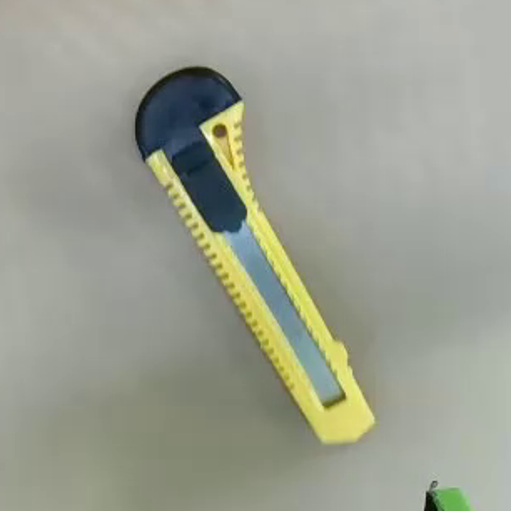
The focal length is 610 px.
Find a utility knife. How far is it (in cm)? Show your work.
Location: (256, 252)
Edge pixels: (168, 73), (322, 442)
Size in pixels = √((322 - 168)² + (442 - 73)²) = 400 px
Actual size ≈ 14.3 cm
Distance = focal length × actual size / size in pixels = 610 × 14.3 / 400 = 21.8 cm
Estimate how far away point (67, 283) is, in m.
0.214
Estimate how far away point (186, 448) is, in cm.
23.5
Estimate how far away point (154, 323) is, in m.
0.218
